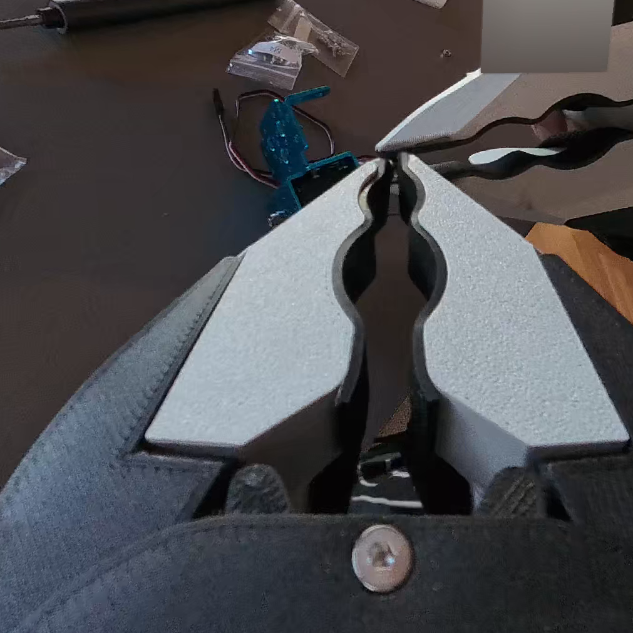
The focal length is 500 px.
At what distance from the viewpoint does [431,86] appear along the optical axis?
369 mm

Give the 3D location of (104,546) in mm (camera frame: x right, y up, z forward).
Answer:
(-22, -23, 66)

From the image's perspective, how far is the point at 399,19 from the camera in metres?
0.391

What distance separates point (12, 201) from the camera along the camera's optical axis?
221 mm

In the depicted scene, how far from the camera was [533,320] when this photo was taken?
7.9cm

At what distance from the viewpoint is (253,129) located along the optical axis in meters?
0.281

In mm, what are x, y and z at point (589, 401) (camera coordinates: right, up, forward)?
(38, -11, 68)

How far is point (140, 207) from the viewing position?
0.240 meters

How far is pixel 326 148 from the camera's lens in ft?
0.974

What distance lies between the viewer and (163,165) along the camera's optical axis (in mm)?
252

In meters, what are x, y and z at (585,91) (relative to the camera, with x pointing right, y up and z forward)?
(0.086, 0.071, 0.138)

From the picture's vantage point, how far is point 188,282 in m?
0.236
